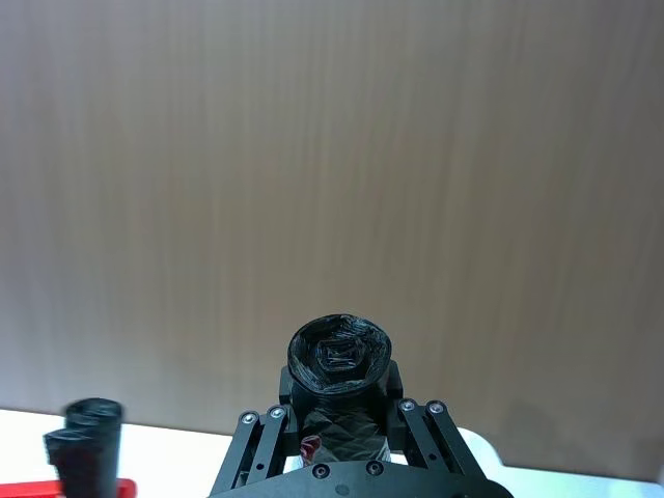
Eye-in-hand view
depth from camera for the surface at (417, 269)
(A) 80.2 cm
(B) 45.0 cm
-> B
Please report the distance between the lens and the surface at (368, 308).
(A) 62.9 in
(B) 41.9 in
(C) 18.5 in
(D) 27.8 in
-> C
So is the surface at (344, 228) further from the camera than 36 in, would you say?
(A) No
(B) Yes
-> A
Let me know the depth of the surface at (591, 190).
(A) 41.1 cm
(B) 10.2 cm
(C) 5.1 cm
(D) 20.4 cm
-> A
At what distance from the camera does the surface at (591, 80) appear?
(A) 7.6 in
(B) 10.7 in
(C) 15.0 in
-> C
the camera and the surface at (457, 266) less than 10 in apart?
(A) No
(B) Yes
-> A
